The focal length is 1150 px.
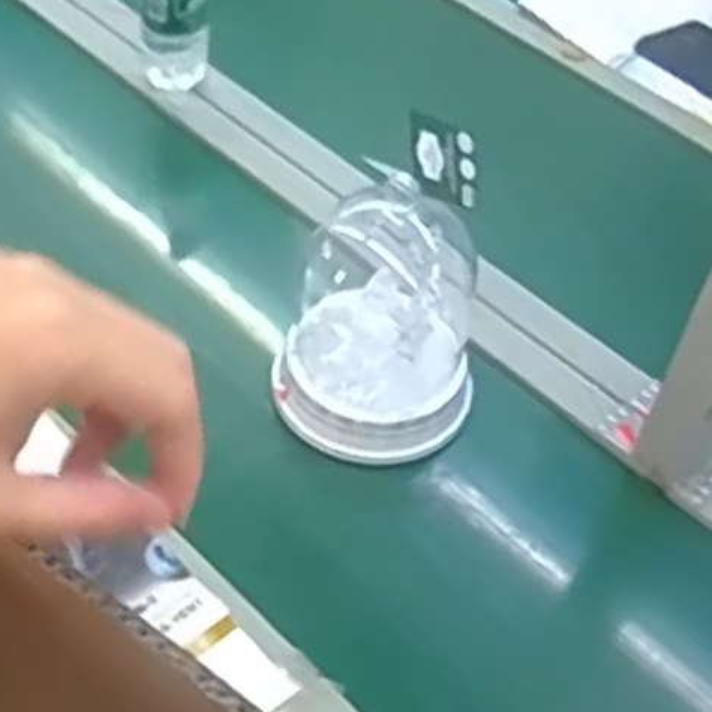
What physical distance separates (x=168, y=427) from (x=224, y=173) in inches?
40.13

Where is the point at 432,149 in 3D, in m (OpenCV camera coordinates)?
(0.053, -0.144, 0.813)

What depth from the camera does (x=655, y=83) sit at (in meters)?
1.229

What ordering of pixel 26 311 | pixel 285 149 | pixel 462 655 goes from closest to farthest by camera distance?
1. pixel 26 311
2. pixel 462 655
3. pixel 285 149

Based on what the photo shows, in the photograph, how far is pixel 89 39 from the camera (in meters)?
1.298

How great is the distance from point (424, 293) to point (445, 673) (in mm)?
275

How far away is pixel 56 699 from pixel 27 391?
0.353 metres

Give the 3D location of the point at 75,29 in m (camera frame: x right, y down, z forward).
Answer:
(-0.320, -0.372, 1.322)

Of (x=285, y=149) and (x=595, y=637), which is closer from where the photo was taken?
(x=595, y=637)

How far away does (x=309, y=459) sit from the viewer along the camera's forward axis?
0.881 m

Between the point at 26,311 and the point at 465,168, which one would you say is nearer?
the point at 26,311

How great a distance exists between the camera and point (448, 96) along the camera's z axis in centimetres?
154.1

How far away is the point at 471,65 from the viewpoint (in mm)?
1492

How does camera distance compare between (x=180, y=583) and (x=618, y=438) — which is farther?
(x=618, y=438)

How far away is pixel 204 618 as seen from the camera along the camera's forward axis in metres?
0.758

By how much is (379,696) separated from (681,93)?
2.369 ft

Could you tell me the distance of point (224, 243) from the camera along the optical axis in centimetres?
134.2

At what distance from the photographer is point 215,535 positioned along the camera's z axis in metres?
0.902

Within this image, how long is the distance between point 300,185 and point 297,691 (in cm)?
59.0

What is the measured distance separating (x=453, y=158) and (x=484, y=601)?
31.8cm

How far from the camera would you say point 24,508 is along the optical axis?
292mm

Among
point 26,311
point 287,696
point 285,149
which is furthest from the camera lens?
point 285,149

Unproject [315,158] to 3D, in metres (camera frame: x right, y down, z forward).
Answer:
(-0.042, -0.200, 1.176)
